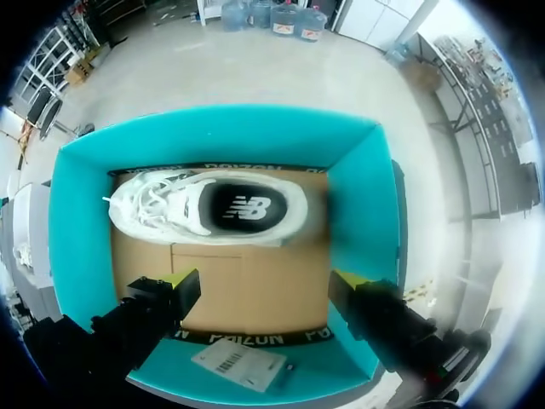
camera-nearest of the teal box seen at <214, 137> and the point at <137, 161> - the teal box seen at <214, 137>
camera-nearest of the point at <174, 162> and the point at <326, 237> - the point at <174, 162>
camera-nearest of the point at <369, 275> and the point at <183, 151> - the point at <369, 275>
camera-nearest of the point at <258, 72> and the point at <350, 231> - the point at <350, 231>
